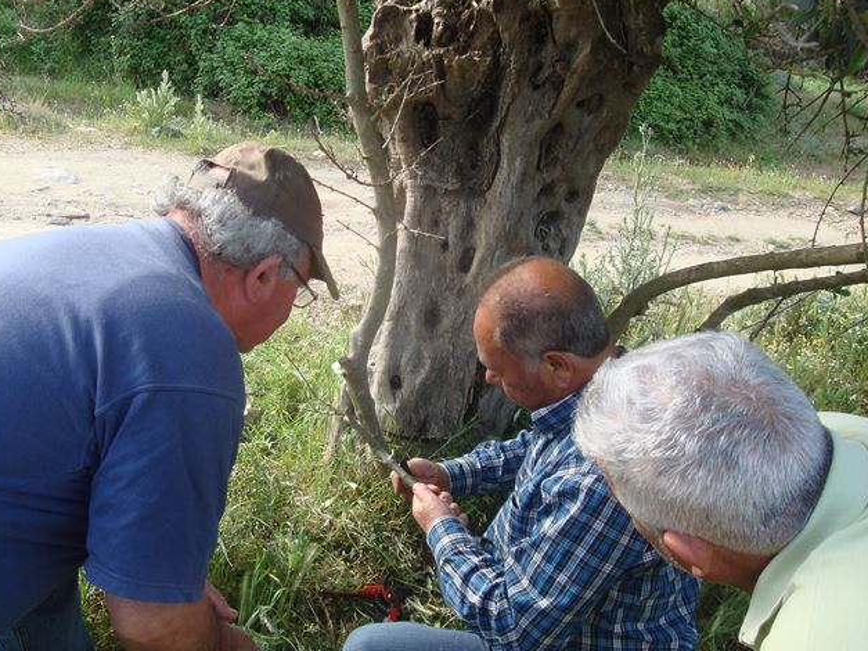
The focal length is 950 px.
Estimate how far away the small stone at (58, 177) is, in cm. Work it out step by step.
Edge pixels: (41, 173), (79, 178)
Physical span: about 34.2 cm
Span in the image = sqrt((79 - 41)^2 + (178 - 173)^2) = 38 px
Distance = focal length * physical span / span in the image = 950 * 34.2 / 38 = 855.0 cm
